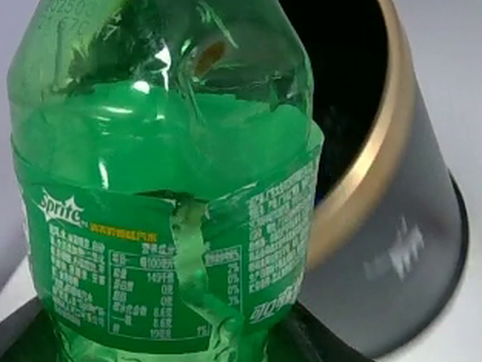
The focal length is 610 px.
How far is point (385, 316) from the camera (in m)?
0.420
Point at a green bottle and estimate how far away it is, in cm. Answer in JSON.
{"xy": [167, 139], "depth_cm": 9.7}
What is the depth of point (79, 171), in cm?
10.0
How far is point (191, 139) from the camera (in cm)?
9.8
